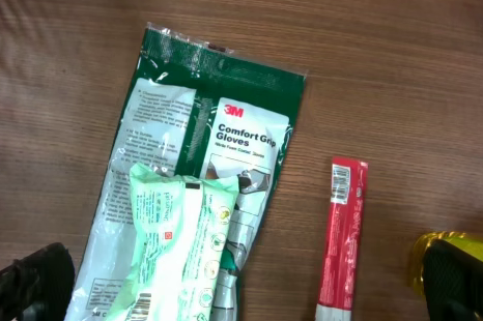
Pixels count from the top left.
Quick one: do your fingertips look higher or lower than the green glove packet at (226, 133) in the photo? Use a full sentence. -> In the photo, the fingertips appear lower than the green glove packet at (226, 133).
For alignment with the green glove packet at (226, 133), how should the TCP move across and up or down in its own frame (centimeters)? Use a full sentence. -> Aligning the claw with the green glove packet at (226, 133) in the tool frame takes 1.8 centimeters to the left and 4.0 centimeters down.
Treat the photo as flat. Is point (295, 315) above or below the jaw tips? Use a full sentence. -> Point (295, 315) appears below the jaw tips in the photo.
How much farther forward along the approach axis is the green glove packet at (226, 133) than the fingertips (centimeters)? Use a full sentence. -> To be level with the green glove packet at (226, 133), the gripper must still advance 17.6 centimeters.
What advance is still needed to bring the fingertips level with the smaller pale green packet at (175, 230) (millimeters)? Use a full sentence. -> Only counting the approach direction, the smaller pale green packet at (175, 230) is forward of the fingertip plane by 113 millimeters.
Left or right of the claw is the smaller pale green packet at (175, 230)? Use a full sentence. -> To reach the smaller pale green packet at (175, 230), the hand has to go left.
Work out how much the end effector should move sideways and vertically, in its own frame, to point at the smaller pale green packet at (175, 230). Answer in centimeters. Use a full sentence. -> Aligning the claw with the smaller pale green packet at (175, 230) in the tool frame takes 5.1 centimeters to the left and 8.6 centimeters down.
